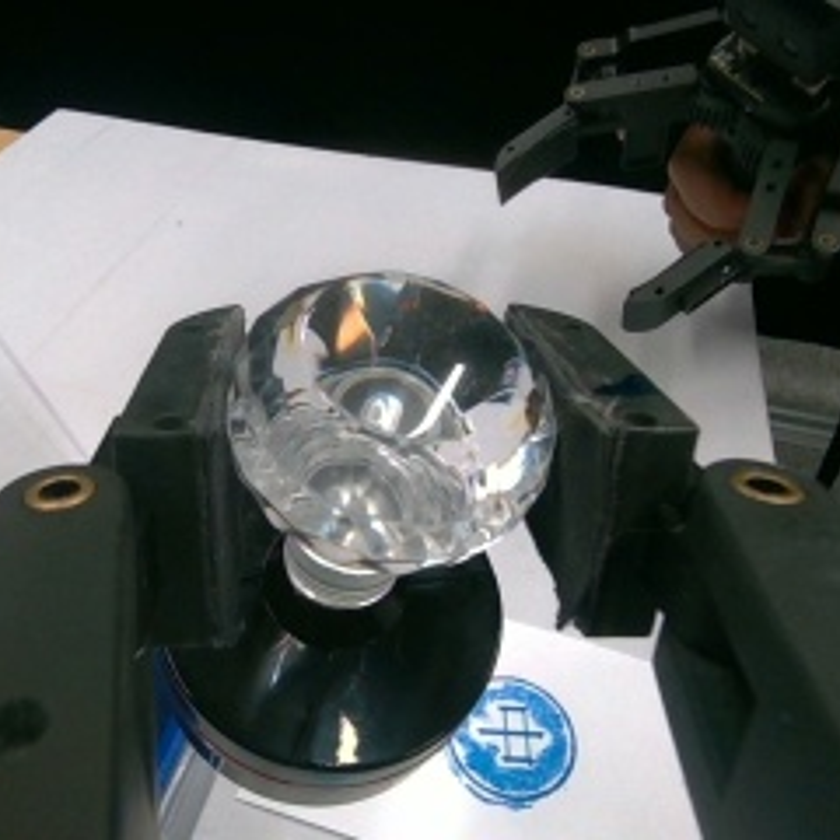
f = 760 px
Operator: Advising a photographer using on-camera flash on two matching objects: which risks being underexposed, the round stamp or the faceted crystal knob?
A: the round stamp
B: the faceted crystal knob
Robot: A
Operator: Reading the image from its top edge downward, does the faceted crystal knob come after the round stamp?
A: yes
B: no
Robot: B
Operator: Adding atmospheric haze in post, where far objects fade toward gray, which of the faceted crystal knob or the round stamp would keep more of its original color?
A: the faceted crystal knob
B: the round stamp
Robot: A
